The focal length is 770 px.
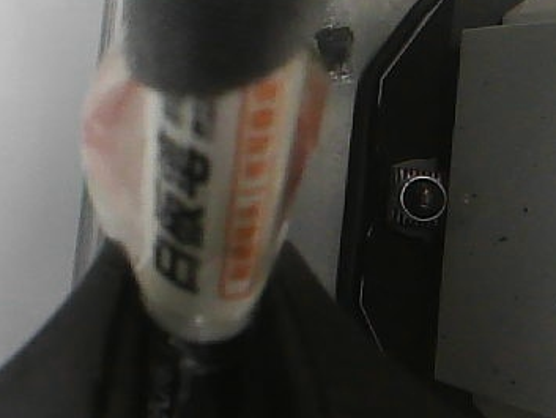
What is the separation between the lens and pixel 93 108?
9.6 centimetres

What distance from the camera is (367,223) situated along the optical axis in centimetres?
90.4

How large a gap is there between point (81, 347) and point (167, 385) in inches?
1.04

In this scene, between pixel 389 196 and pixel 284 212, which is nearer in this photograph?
pixel 284 212

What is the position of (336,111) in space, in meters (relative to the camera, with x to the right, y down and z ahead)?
(0.079, -0.132, 1.051)

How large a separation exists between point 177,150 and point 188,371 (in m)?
0.037

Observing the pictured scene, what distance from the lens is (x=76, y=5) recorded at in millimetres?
358

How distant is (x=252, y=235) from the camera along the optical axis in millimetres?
92

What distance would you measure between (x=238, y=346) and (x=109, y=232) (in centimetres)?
2.4

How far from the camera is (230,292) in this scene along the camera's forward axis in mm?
97

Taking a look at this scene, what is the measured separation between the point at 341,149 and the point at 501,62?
29.9cm

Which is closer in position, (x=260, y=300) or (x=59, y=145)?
(x=260, y=300)

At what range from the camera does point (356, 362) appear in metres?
0.089

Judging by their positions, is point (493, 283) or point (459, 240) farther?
point (459, 240)

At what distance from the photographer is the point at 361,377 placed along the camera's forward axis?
0.282 feet

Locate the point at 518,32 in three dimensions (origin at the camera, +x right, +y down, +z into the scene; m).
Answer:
(0.221, -0.163, 0.726)

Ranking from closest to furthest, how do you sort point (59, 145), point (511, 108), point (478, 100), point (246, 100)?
point (246, 100), point (59, 145), point (511, 108), point (478, 100)

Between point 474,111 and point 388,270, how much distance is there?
21.0 cm

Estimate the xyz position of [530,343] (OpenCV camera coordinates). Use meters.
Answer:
(0.205, 0.108, 0.681)

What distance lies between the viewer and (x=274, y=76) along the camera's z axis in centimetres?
7.7

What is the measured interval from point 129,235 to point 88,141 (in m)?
0.014

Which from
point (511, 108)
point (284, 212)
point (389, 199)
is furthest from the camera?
point (389, 199)

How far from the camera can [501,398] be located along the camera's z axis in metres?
0.716
